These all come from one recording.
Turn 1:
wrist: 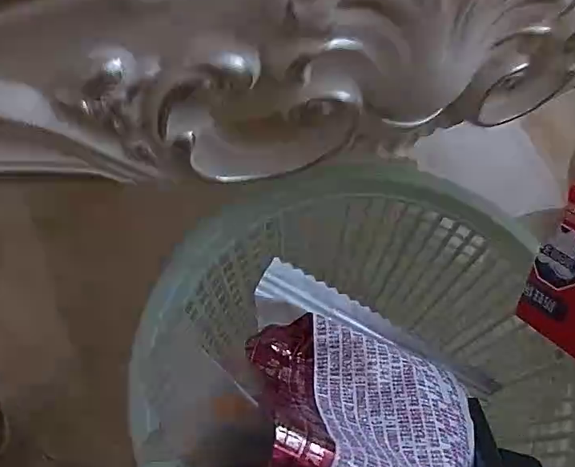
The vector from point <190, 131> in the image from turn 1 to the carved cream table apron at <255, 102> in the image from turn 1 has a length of 25 millimeters.
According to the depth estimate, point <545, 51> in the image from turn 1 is 191 millimeters from the camera.
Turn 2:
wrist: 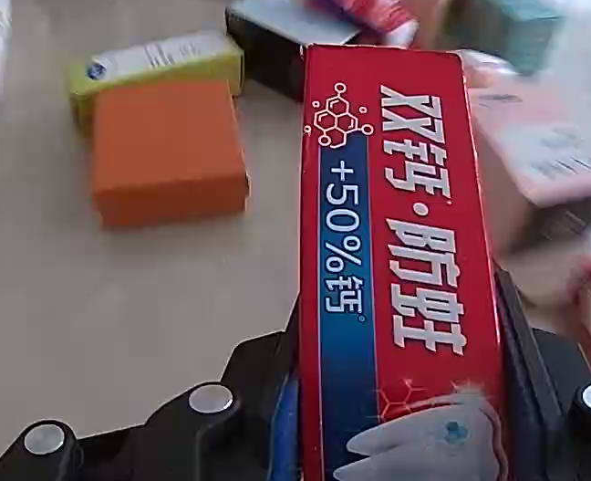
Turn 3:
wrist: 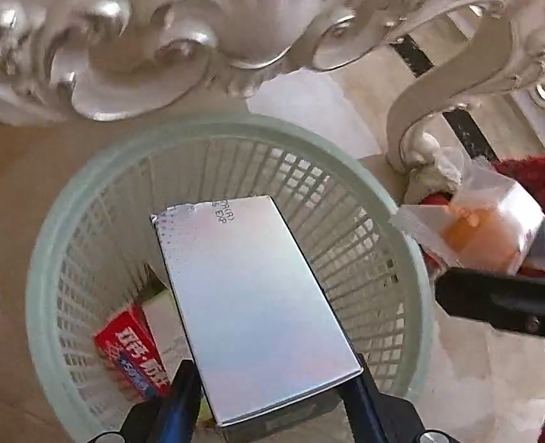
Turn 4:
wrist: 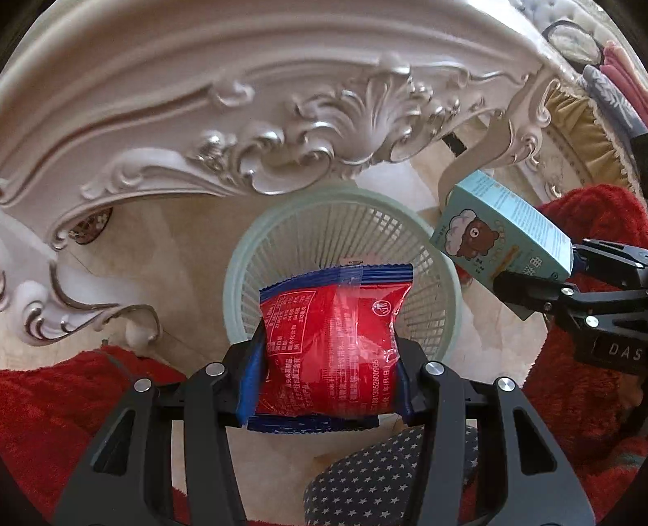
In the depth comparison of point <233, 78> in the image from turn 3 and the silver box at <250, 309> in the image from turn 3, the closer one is the silver box at <250, 309> in the image from turn 3.
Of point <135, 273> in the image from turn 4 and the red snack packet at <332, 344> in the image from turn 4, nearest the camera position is the red snack packet at <332, 344> in the image from turn 4.
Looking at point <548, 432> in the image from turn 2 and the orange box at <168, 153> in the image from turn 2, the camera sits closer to point <548, 432> in the image from turn 2.
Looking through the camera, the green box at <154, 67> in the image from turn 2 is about 274 millimeters away.
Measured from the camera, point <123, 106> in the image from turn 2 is 252 millimeters away.
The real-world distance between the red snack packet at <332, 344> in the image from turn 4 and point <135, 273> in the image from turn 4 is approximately 536 millimeters.
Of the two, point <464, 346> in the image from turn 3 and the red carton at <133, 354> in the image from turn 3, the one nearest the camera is the red carton at <133, 354> in the image from turn 3.
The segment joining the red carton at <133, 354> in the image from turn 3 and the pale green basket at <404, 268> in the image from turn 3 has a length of 199 millimeters.
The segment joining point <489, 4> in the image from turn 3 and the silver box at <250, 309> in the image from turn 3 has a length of 359 millimeters.
